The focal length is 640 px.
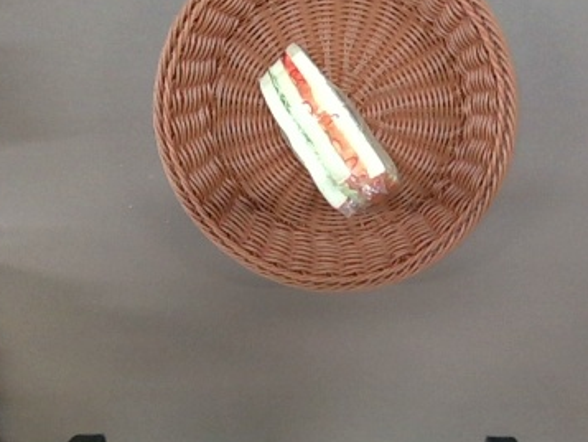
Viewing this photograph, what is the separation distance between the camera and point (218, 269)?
0.618 meters

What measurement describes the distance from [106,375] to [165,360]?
6.4 cm

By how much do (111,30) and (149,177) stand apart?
13.0 centimetres

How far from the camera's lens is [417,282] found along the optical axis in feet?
1.976

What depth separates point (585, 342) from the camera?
23.69 inches

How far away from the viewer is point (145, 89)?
0.581 m

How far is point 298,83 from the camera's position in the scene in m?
0.509

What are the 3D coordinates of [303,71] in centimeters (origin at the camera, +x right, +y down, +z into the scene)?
(0.9, -11.7, 50.8)

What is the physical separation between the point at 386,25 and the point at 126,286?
1.126ft

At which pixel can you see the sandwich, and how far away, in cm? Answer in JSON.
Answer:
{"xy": [326, 129], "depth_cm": 48.0}

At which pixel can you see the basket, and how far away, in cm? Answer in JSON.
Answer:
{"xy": [231, 35], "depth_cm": 54.6}

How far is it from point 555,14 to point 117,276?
464mm

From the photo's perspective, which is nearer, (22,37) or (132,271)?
(22,37)

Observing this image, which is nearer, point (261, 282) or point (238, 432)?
point (261, 282)

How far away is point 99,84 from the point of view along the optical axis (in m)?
0.584

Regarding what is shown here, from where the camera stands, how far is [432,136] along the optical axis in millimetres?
552

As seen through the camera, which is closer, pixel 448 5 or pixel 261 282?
pixel 448 5

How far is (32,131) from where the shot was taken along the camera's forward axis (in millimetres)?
601

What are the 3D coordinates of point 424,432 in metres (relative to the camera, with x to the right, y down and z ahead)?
(0.134, 0.219, 0.643)
